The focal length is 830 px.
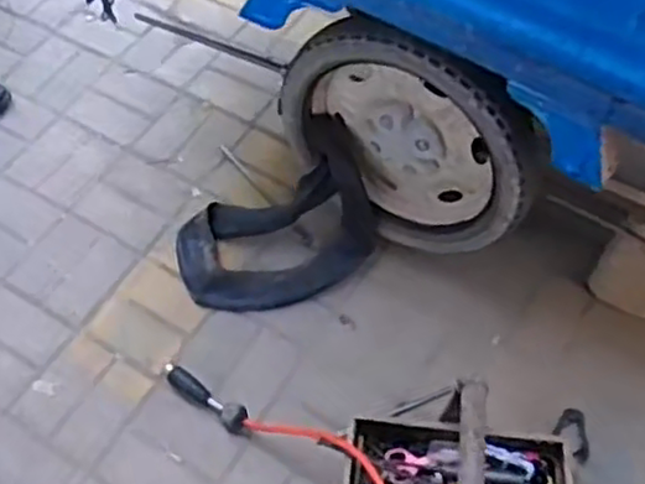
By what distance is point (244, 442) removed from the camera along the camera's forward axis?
1391 millimetres

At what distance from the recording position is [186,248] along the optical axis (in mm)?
1587

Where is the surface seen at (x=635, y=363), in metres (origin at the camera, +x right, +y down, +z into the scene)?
(0.550, 0.213, 1.482)

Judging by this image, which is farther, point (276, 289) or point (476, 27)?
point (276, 289)

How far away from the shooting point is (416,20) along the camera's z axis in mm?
1109

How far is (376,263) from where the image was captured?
1.519 metres

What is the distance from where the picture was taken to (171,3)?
1.959m

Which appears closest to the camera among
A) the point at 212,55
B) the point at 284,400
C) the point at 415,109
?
the point at 415,109

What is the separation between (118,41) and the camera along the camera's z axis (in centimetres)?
190.1

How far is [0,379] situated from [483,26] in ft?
3.305

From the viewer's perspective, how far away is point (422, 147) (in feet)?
4.460

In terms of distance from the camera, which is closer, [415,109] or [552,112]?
[552,112]

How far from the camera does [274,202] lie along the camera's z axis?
1664 millimetres

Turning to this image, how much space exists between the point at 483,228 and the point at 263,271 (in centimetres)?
42.3

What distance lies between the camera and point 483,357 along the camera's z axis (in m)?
1.463

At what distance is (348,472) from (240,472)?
0.639 feet

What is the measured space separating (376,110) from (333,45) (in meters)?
0.140

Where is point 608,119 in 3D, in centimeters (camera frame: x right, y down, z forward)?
(35.9, -15.4, 105.2)

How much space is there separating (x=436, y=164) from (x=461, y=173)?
1.90 inches

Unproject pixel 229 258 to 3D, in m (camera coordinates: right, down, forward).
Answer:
(-0.181, 0.031, 1.598)

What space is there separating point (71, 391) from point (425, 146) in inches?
29.32

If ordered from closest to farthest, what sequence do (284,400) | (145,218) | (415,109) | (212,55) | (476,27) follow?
1. (476,27)
2. (415,109)
3. (284,400)
4. (145,218)
5. (212,55)

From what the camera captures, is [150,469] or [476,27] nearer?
[476,27]
